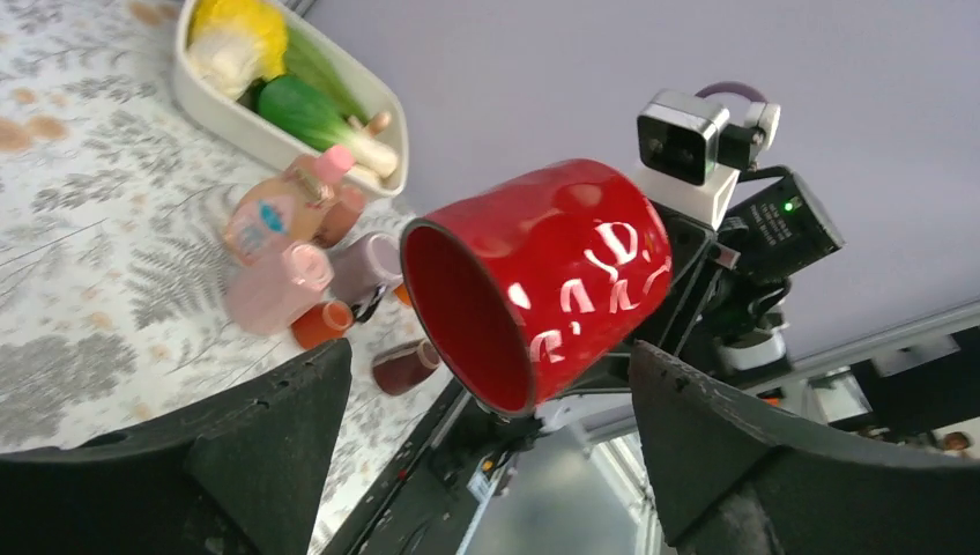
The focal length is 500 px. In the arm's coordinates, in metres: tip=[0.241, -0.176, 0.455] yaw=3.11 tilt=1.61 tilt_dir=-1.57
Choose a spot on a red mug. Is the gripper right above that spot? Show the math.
Red mug: pixel (543, 279)
Where the gripper would land: below the picture
Error right in the picture ≈ 0.009 m
Error up in the picture ≈ 0.023 m
Picture right, in the arm's axes = (cos(yaw), sin(yaw)) = (cos(3.11), sin(3.11)) = (-1.000, 0.032)
Picture up, in the arm's axes = (-sin(yaw), cos(yaw)) = (-0.032, -1.000)
Move = error right · picture right + error up · picture up = 0.009 · (-1.000, 0.032) + 0.023 · (-0.032, -1.000) = (-0.010, -0.023) m
New position = tip + move = (0.241, -0.176) + (-0.010, -0.023) = (0.231, -0.199) m
Distance to move = √((-0.010)² + (-0.023)²) = 0.025 m
Lined up (within 0.02 m)? 0.025 ≥ 0.02, so no
